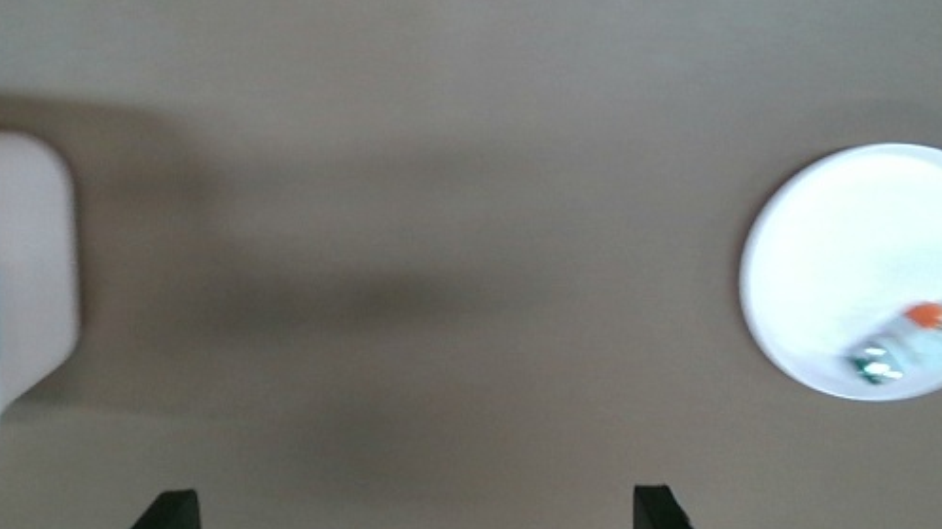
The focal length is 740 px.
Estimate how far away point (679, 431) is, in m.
0.56
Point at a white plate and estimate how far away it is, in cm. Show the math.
Location: (891, 226)
Edges: (886, 145), (886, 399)
Apparent size = 399 - 145 = 254 px
Physical size ~ 18.1 cm
Depth = focal length * physical size / apparent size = 740 * 18.1 / 254 = 52.7 cm
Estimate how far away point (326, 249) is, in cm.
56.3
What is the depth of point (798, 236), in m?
0.52
